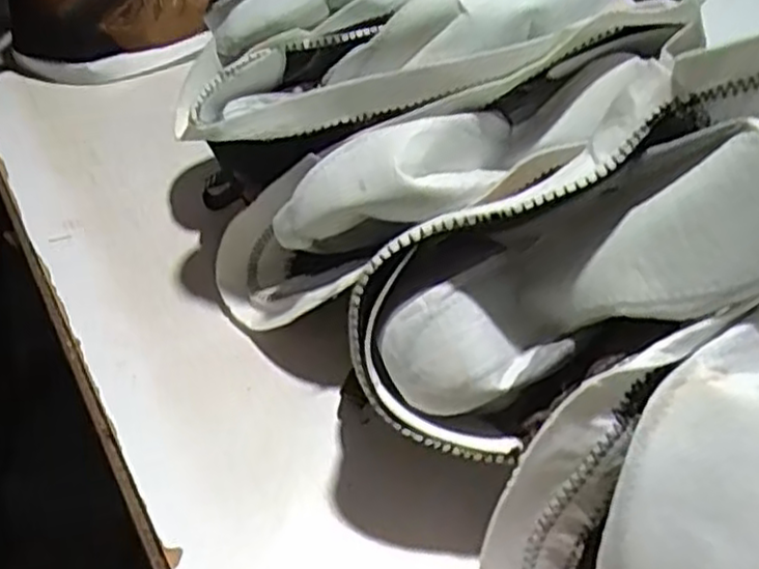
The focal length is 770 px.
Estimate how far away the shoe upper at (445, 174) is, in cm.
44.9
